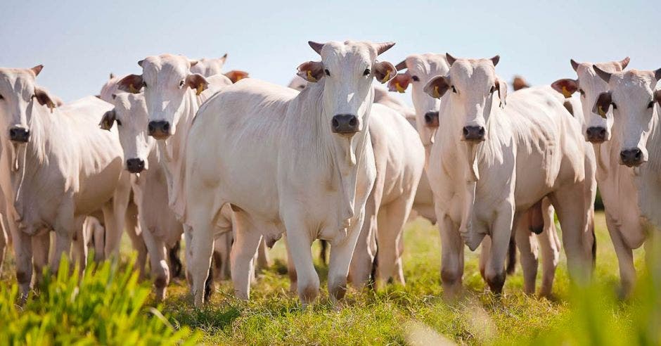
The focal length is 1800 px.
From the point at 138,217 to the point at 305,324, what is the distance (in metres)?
8.08

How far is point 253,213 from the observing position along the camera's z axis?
14906mm

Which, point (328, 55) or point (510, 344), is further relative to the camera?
point (328, 55)

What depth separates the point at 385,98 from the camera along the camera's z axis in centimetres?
2281

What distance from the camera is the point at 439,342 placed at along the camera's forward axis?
1119cm

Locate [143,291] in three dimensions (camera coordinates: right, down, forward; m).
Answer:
(-0.85, 0.54, 8.13)

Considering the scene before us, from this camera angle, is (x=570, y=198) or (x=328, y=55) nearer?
(x=328, y=55)

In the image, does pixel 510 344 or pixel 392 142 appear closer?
pixel 510 344

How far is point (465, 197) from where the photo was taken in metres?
15.5

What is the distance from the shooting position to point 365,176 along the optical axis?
13.9 m

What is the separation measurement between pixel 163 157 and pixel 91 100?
547 centimetres

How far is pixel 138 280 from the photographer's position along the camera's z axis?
68.8ft

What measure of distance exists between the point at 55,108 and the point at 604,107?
6.18 m

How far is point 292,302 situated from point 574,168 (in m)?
4.20

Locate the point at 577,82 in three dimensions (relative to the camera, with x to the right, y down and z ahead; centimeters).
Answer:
(241, -88, 1758)

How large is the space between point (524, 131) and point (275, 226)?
317cm

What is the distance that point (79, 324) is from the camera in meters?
8.15

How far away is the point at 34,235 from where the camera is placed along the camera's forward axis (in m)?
18.1

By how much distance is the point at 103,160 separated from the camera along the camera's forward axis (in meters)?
20.0

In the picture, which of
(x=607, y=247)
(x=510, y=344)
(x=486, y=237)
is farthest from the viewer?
(x=607, y=247)

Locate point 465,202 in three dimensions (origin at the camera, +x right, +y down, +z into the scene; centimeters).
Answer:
(116, 25, 1555)

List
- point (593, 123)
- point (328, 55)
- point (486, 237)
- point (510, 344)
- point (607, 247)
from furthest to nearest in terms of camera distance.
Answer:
point (607, 247) > point (486, 237) > point (593, 123) > point (328, 55) > point (510, 344)

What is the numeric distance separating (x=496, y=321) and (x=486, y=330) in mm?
1239
